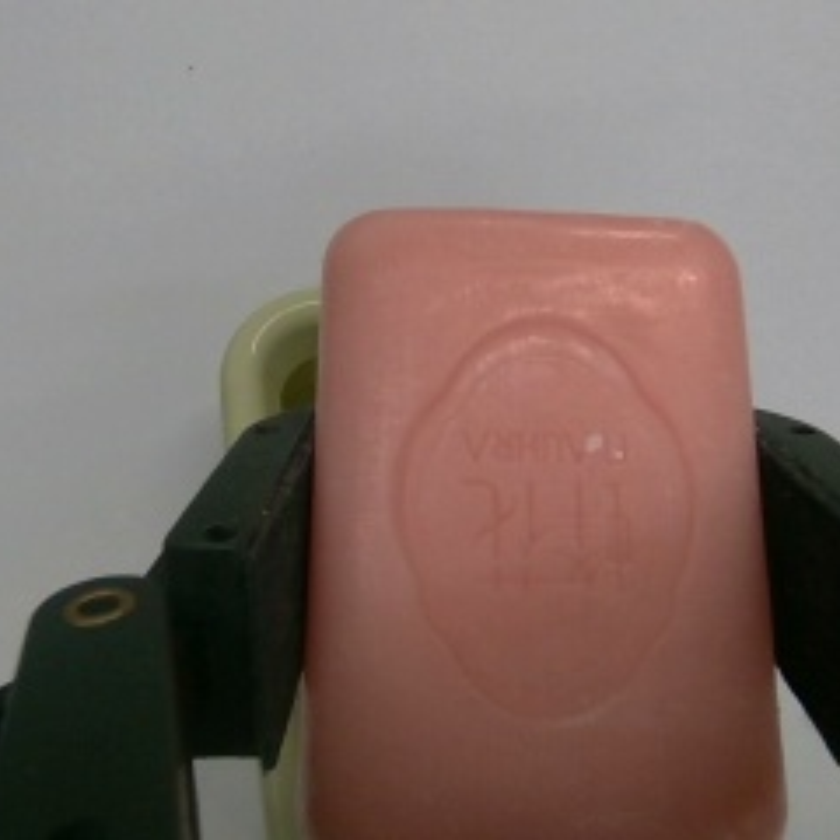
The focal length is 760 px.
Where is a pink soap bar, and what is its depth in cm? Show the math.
Pixel: (540, 659)
Endpoints: (313, 525), (757, 525)
Size in the image = 757 - 313 = 444 px
Real size ≈ 4.8 cm
Distance = focal length × real size / size in the image = 760 × 4.8 / 444 = 8.2 cm
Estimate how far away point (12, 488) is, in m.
0.173
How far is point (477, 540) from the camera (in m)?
0.079
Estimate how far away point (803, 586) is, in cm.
7.9
